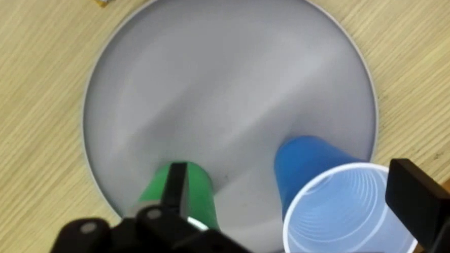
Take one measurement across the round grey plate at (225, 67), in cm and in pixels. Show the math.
Physical size ≈ 26.2 cm
Edges: (93, 71), (373, 151)
Size in the image = √((373 − 93)² + (151 − 71)²) = 291 px
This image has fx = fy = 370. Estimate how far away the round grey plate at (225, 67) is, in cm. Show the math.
Distance = focal length × physical size ÷ size in the image = 370 × 26.2 ÷ 291 = 33.3 cm
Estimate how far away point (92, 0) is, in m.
0.31
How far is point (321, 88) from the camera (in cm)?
32.9
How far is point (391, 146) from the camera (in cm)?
34.5
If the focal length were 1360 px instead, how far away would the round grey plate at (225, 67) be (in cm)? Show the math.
Distance = focal length × physical size ÷ size in the image = 1360 × 26.2 ÷ 291 = 122.4 cm
